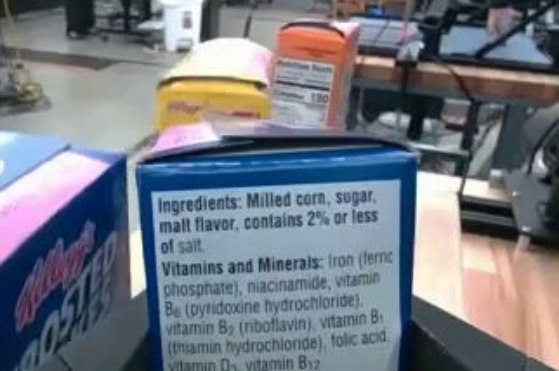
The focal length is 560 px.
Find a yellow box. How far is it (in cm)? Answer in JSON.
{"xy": [216, 85], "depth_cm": 20.1}
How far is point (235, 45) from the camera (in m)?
0.242
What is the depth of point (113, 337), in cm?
8.1
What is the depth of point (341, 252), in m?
0.083
